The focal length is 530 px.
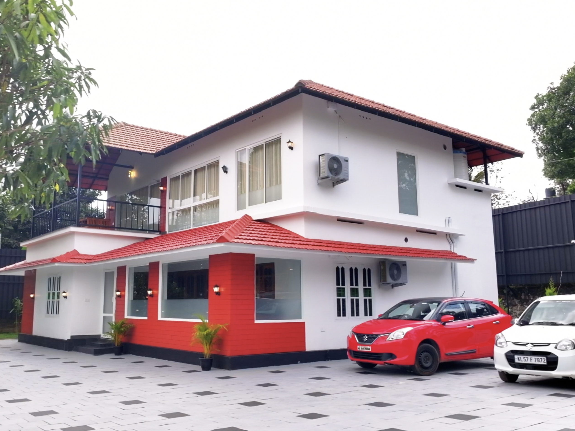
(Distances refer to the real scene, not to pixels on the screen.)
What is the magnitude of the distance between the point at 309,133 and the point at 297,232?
2.22 metres

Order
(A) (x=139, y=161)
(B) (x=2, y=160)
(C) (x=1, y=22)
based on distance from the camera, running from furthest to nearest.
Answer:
1. (A) (x=139, y=161)
2. (B) (x=2, y=160)
3. (C) (x=1, y=22)

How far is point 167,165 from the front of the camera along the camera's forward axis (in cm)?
1587

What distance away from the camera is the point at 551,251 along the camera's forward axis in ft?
57.5

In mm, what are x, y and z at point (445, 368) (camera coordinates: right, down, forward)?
(3160, 3071, 10913)

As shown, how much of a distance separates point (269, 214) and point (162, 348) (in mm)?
4106

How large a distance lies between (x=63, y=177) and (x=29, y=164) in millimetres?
309

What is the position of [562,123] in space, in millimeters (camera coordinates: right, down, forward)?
(12085, -4065, 24375)

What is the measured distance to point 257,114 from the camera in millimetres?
12784

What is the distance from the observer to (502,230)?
752 inches

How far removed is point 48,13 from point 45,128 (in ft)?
3.46

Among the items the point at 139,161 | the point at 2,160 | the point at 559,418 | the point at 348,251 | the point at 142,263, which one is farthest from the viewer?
the point at 139,161

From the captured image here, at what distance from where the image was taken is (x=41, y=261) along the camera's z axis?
572 inches

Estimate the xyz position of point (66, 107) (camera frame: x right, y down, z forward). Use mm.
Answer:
(-2136, -1043, 4995)

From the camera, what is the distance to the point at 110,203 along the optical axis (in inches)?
675

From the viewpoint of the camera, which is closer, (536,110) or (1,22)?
(1,22)

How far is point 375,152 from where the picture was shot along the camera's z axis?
13.4 m

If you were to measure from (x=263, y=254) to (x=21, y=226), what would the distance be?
21.1 metres

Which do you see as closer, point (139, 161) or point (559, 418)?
point (559, 418)

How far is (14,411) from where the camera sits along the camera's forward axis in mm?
6735

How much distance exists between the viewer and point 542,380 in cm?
895

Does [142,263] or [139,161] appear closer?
[142,263]

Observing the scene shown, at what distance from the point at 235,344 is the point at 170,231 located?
5550mm
